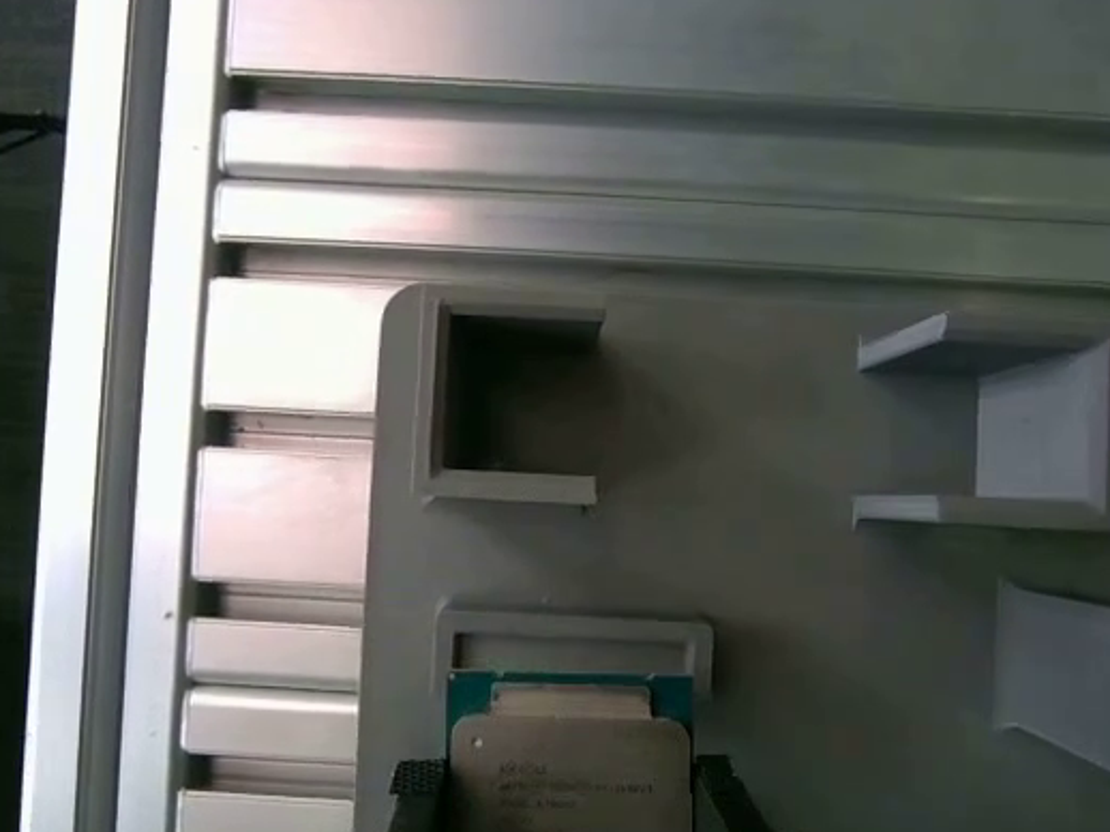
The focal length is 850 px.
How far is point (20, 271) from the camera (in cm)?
106.3
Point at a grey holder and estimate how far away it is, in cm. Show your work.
Location: (1046, 462)
Edge pixels: (986, 524), (992, 325)
Span in pixels = √((992 − 986)² + (524 − 325)²) = 199 px
Real span ≈ 3.6 cm
Depth = focal length × real span / span in pixels = 850 × 3.6 / 199 = 15.4 cm
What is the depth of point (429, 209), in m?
0.20
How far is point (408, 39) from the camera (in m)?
0.20
